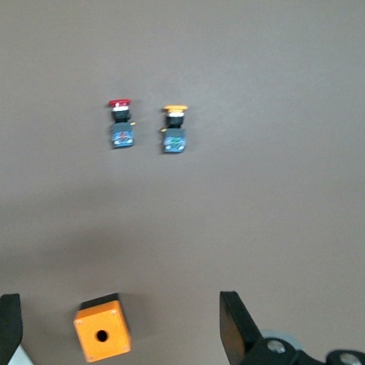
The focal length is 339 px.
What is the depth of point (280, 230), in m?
0.602
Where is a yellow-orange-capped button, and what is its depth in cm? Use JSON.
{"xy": [175, 132], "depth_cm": 56.0}
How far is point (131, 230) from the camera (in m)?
0.600
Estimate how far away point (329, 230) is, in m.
0.602
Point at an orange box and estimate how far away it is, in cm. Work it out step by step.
Pixel: (103, 327)
Endpoints: (78, 335), (125, 321)
Span in the image = √((125 − 78)² + (335 − 321)²) = 49 px
Real span ≈ 8.2 cm
Distance = focal length × real span / span in the image = 339 × 8.2 / 49 = 56.7 cm
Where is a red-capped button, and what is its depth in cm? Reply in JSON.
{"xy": [120, 126], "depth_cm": 55.3}
